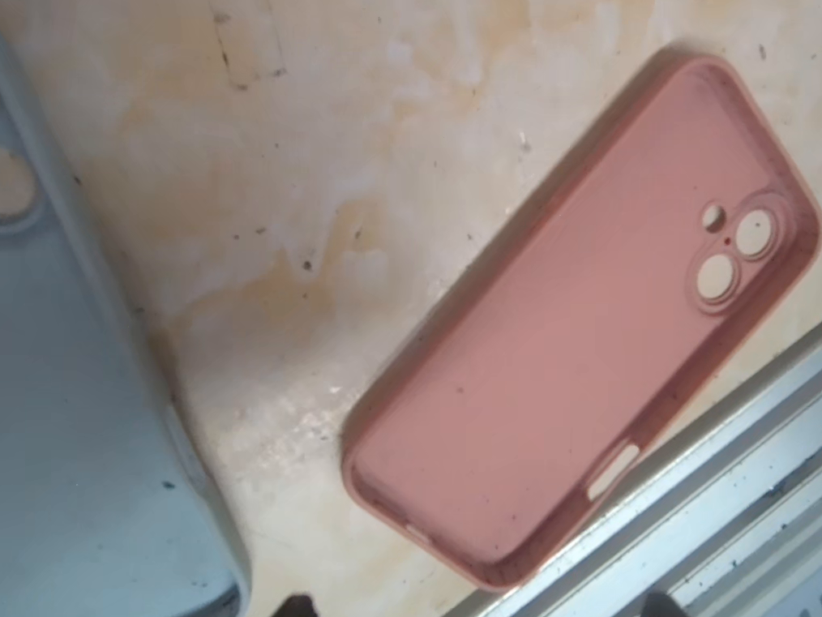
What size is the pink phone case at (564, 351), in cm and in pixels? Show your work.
Actual size ≈ 15.3 cm
Edges: (405, 533), (765, 123)
Size in the image = √((765 - 405)² + (533 - 123)²) = 546 px
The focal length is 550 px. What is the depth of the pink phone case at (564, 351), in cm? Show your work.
Depth = focal length · actual size / size in the image = 550 · 15.3 / 546 = 15.4 cm
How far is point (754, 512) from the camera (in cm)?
20.7
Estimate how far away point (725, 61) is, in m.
0.145
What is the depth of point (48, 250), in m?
0.120
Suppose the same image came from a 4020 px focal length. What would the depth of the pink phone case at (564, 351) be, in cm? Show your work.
Depth = focal length · actual size / size in the image = 4020 · 15.3 / 546 = 112.6 cm
